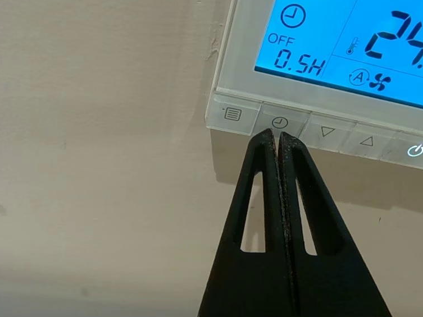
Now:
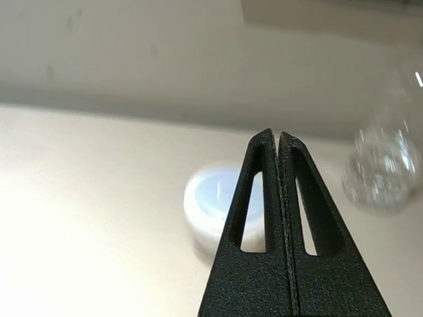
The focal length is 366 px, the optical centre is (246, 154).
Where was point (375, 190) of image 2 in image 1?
out of view
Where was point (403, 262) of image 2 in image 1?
out of view
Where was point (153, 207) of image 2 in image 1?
out of view
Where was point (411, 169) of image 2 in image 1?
out of view
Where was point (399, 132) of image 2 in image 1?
out of view
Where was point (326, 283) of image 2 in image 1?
on the gripper
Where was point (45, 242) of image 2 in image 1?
out of view
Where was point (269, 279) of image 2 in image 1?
on the gripper
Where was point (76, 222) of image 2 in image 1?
out of view
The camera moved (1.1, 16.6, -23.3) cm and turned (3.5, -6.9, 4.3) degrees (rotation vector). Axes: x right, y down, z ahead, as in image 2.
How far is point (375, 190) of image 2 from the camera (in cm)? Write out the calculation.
Match in image 1: out of view, so can't triangulate
Depth by eye ≈ 38.8 cm
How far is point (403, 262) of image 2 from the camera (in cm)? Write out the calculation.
Match in image 1: out of view, so can't triangulate
Depth by eye ≈ 34.5 cm
